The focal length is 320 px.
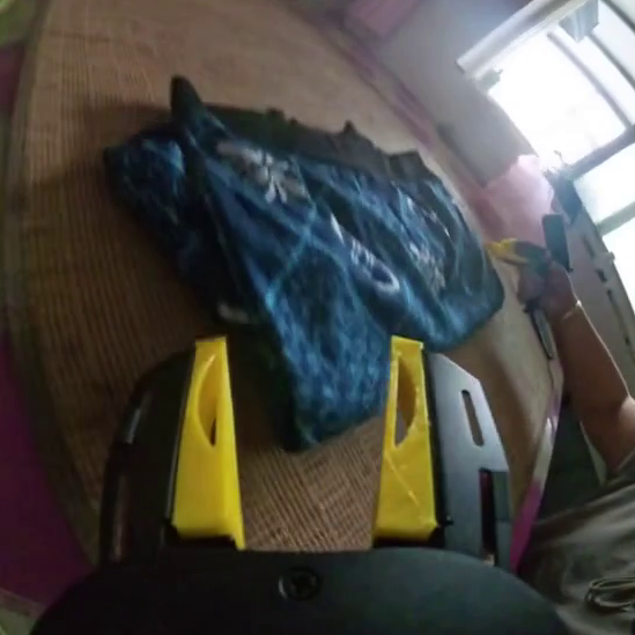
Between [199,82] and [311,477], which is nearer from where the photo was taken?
[311,477]

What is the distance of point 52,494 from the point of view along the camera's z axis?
61mm

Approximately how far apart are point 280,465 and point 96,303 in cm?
8.6

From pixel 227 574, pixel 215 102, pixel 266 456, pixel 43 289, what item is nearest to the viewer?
pixel 227 574

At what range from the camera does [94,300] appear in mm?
92

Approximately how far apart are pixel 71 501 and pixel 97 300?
0.063m

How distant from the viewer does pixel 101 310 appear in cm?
9.3

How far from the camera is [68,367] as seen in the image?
0.079 meters

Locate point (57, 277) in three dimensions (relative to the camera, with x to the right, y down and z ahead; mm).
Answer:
(-84, -14, 85)

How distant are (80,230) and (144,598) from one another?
11.3 cm

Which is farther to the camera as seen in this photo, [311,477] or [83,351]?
[311,477]

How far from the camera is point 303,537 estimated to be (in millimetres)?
102

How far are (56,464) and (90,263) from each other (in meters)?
0.067

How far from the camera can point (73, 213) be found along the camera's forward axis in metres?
0.096

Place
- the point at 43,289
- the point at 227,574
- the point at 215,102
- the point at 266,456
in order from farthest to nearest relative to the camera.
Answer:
1. the point at 215,102
2. the point at 266,456
3. the point at 43,289
4. the point at 227,574

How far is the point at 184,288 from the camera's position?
0.390ft

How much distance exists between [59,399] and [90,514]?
0.033 metres

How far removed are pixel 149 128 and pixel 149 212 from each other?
0.197ft

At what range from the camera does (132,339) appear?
0.097 metres

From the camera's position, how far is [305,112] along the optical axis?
0.273 metres

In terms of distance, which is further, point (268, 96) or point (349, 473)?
point (268, 96)

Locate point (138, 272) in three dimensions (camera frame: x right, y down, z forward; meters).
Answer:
(-0.066, -0.017, 0.108)

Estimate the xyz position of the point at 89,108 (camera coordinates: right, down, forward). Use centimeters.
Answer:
(-11.0, -10.4, 11.7)
